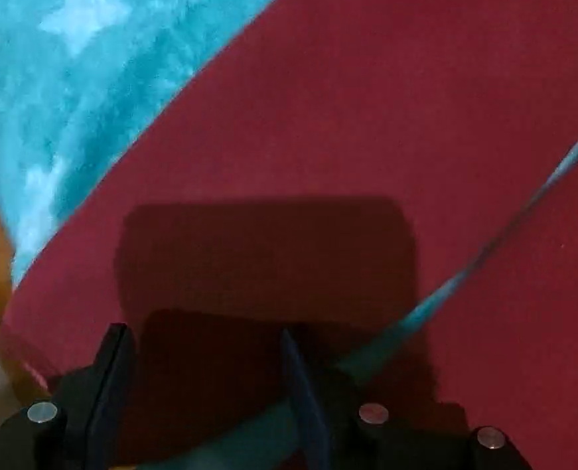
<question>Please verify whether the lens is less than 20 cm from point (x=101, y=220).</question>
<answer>Yes</answer>
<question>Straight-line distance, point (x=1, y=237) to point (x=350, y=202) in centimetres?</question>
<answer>117.0</answer>
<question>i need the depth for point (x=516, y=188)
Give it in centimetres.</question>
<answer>11.8</answer>
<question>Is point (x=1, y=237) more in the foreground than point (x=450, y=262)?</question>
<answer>No</answer>
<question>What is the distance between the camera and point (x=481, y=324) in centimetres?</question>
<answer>11.1</answer>
